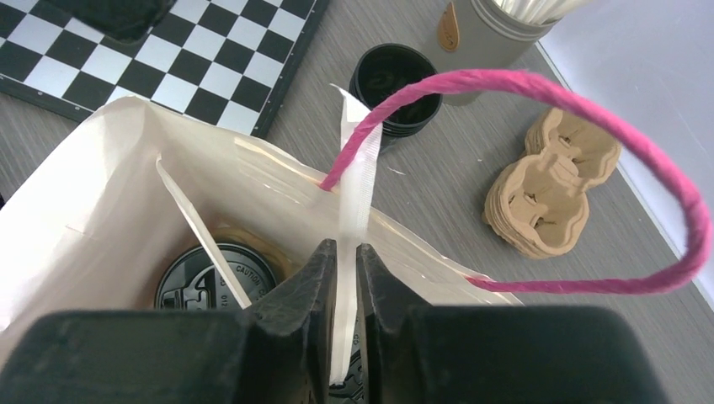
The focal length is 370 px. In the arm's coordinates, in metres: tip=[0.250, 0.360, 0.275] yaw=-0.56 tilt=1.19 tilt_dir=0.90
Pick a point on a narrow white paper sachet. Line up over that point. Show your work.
Narrow white paper sachet: at (358, 177)
Where the gripper would land: (345, 250)
Gap right in the picture ≈ -0.004 m
Gap up in the picture ≈ 0.018 m
Picture right, in the arm's axes = (cos(yaw), sin(yaw)) = (cos(-0.56), sin(-0.56)) = (0.847, -0.531)
Picture up, in the arm's axes = (-sin(yaw), cos(yaw)) = (0.531, 0.847)
Move = gap right * picture right + gap up * picture up = -0.004 * (0.847, -0.531) + 0.018 * (0.531, 0.847) = (0.006, 0.017) m
Goal = tip + move = (0.250, 0.360) + (0.006, 0.017) = (0.256, 0.377) m
Distance to move = sqrt(0.006^2 + 0.017^2) = 0.018 m
Lined up to begin with (within 0.02 m)? 0.018 < 0.02, so yes
